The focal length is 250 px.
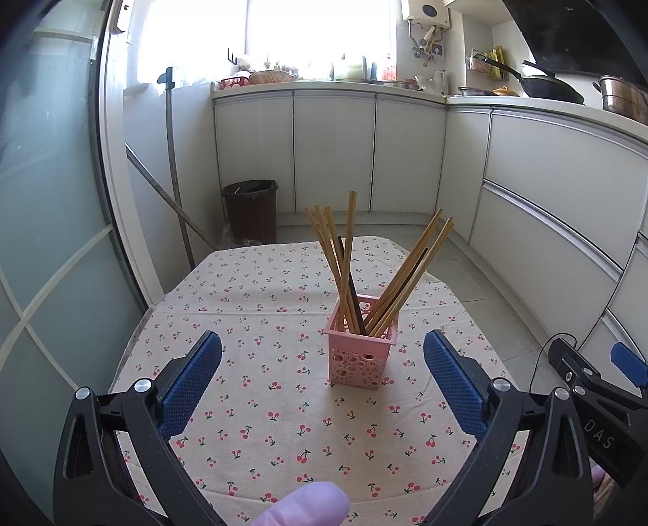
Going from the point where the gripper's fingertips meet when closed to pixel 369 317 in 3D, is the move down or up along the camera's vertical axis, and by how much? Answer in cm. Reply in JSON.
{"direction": "down", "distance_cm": 3.2}

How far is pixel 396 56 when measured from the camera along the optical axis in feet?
4.122

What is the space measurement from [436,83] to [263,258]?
65.62 inches

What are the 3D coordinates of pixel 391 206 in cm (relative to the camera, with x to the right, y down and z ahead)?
(37.7, -32.5, 133.1)

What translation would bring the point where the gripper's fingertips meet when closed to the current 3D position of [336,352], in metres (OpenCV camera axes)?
(0.015, 0.065, 0.143)

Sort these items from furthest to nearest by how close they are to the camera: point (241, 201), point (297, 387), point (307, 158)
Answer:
point (307, 158), point (241, 201), point (297, 387)

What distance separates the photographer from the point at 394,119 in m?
1.066

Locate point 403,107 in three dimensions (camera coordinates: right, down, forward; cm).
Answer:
(40.0, -78.8, 103.2)

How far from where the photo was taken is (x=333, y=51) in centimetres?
127.5

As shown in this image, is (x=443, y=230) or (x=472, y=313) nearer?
(x=443, y=230)

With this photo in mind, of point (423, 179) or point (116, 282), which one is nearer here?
point (116, 282)

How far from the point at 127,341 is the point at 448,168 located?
1.470m

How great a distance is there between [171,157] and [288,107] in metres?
0.690

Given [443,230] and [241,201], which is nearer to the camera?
[443,230]

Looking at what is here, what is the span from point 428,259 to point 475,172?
954mm

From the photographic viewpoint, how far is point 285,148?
112.5cm

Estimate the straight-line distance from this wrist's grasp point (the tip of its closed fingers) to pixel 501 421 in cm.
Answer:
9.9

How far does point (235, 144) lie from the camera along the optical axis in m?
1.087

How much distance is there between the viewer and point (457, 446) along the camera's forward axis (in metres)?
0.209

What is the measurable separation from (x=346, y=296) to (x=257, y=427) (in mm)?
196

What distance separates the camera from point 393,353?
0.349m

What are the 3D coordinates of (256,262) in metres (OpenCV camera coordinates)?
(-0.154, -0.005, 0.558)

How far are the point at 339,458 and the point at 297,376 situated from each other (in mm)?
131

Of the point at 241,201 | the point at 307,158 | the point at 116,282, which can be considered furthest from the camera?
the point at 307,158

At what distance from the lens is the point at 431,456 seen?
0.673ft

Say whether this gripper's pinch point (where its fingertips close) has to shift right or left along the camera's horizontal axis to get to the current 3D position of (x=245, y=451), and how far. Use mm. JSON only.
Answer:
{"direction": "left", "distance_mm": 89}

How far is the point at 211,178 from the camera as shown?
1069 mm
